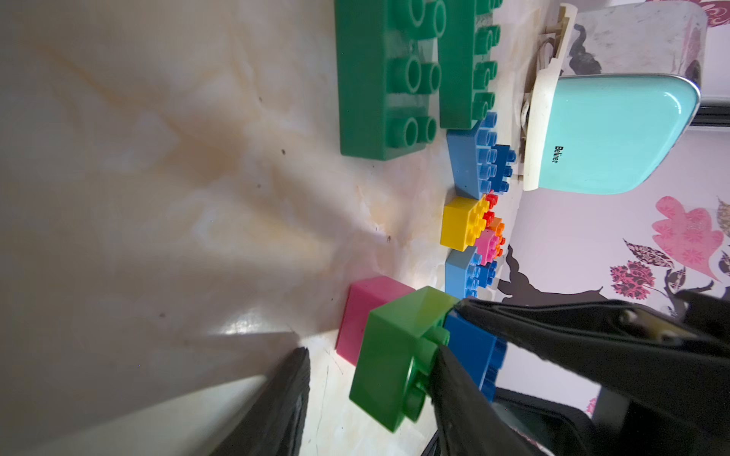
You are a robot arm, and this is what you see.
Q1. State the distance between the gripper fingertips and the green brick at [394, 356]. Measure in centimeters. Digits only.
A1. 1.7

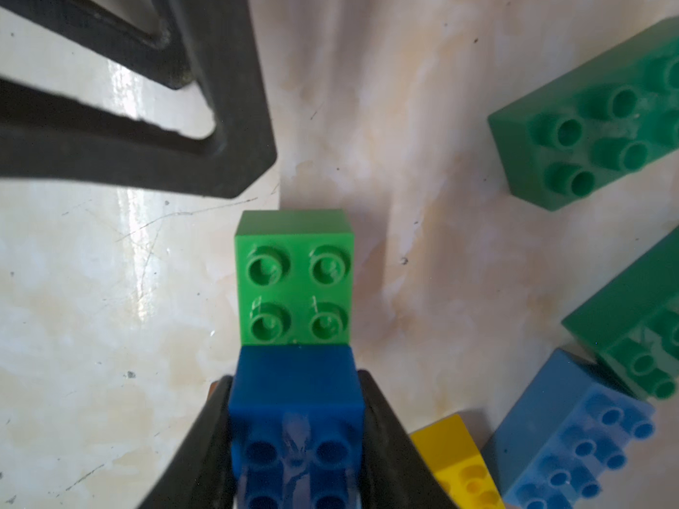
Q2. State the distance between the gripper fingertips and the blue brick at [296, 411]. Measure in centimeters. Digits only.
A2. 2.0

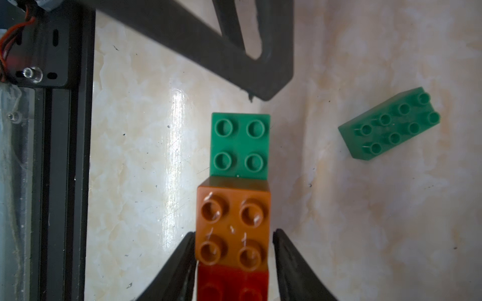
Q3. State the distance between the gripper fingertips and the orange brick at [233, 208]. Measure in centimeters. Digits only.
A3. 3.2

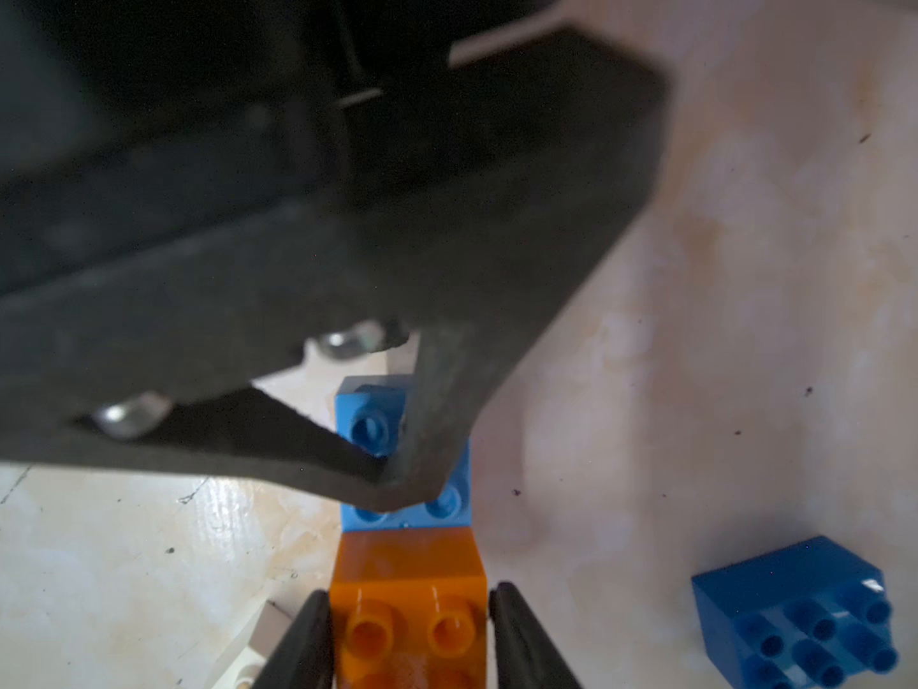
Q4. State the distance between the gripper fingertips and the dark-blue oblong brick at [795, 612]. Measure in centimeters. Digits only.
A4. 12.8

